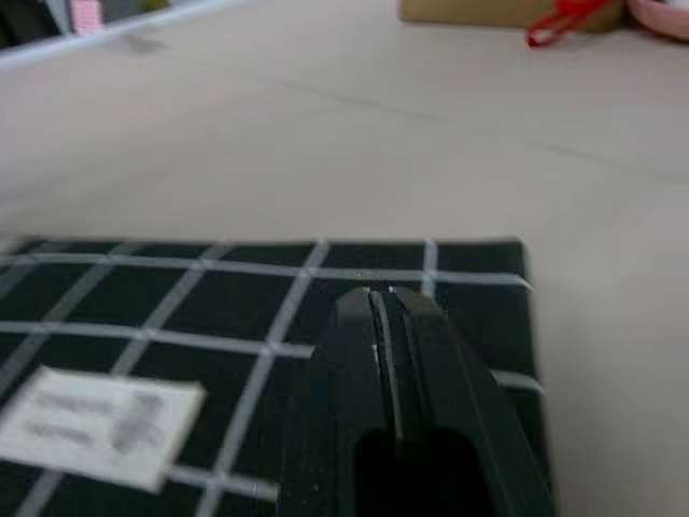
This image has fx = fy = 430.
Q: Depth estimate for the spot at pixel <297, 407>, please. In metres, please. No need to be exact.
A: 0.06 metres
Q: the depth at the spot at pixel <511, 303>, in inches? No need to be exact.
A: 5 inches
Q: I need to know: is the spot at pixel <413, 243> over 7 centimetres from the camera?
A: yes
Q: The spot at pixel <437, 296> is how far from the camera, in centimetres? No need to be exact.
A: 12 centimetres
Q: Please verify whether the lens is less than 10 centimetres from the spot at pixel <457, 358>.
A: yes
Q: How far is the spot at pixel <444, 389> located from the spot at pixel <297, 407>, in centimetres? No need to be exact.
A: 2 centimetres
